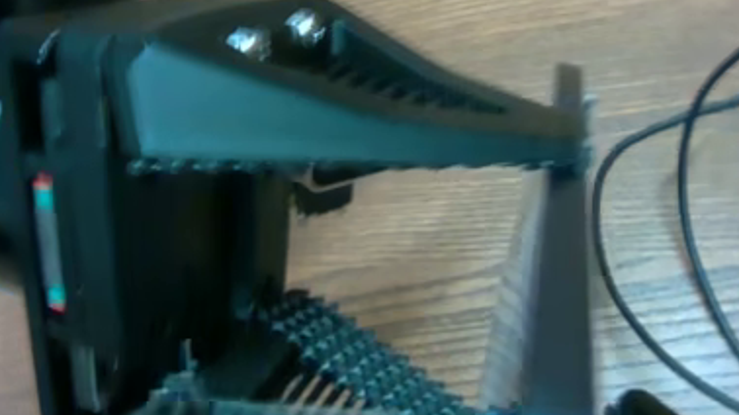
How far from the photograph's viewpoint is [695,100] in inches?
14.84

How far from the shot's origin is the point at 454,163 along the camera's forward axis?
0.350ft

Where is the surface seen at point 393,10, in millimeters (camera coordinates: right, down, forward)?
(20, -154, 491)

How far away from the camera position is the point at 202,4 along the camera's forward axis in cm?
11.7

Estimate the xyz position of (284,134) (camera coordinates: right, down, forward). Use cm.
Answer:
(-1.4, -1.2, 10.5)

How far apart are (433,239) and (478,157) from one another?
28.6 cm

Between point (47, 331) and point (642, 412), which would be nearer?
point (642, 412)

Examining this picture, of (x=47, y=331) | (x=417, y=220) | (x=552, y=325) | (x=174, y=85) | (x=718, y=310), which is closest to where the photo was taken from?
(x=552, y=325)

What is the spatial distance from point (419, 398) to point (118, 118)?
9.9 centimetres

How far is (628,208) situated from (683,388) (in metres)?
0.10

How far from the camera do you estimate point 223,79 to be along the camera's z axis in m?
0.10

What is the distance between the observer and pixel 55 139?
0.11 metres

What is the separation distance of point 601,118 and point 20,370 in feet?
1.35

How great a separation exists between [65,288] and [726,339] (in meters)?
0.31

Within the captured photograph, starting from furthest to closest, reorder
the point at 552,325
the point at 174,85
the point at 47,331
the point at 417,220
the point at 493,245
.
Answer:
the point at 417,220 > the point at 493,245 > the point at 47,331 > the point at 174,85 > the point at 552,325

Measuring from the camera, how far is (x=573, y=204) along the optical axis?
3.79 inches

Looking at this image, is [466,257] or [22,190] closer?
[22,190]

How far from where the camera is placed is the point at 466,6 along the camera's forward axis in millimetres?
471

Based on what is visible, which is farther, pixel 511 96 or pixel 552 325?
pixel 511 96

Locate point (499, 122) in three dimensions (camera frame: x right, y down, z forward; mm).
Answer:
(23, -15, 109)

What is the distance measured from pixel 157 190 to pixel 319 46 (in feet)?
0.14

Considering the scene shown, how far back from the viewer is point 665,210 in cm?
35.2

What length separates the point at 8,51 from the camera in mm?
111
